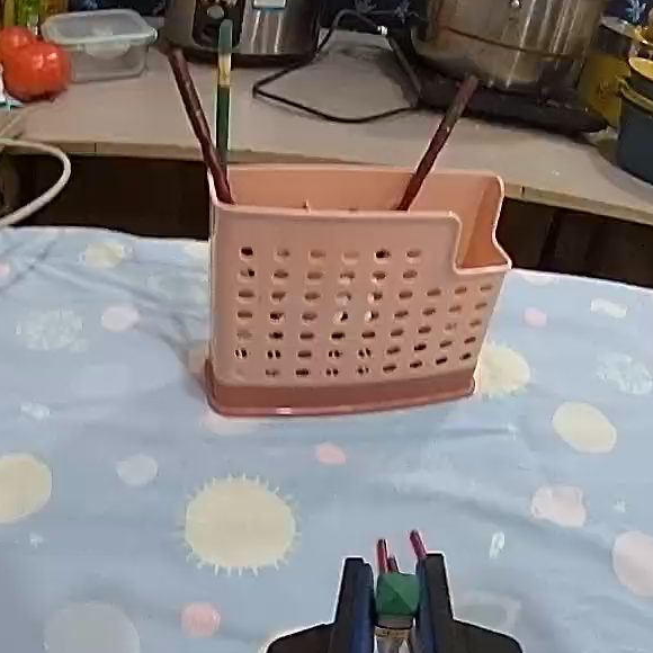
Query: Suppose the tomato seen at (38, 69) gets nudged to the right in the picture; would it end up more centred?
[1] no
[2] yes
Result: 2
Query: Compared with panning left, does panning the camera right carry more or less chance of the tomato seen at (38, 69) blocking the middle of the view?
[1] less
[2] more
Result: 1
